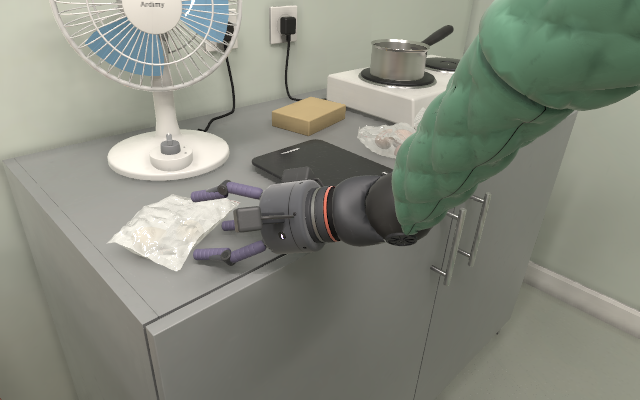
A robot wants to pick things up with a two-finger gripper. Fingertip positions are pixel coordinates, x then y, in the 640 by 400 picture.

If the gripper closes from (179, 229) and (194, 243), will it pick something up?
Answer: Yes

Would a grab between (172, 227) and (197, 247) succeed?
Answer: Yes

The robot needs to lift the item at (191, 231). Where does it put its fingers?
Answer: [[173, 224], [205, 247]]

